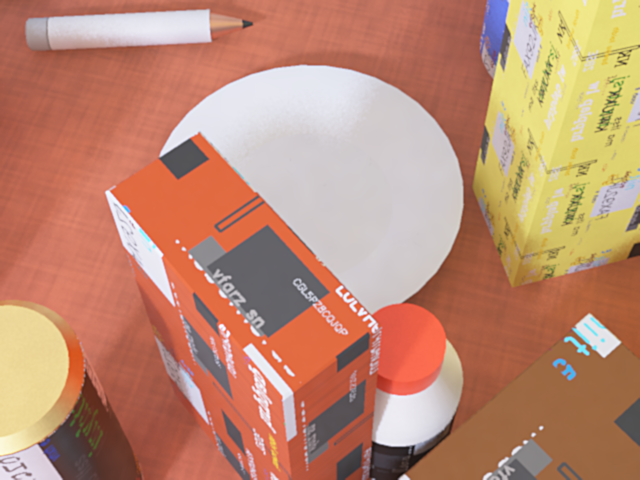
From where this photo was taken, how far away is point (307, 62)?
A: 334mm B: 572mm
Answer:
B
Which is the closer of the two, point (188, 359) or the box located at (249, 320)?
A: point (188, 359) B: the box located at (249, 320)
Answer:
B
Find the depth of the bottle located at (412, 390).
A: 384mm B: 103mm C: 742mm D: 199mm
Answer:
A
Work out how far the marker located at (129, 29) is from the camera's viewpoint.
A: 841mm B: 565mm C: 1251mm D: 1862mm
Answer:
B
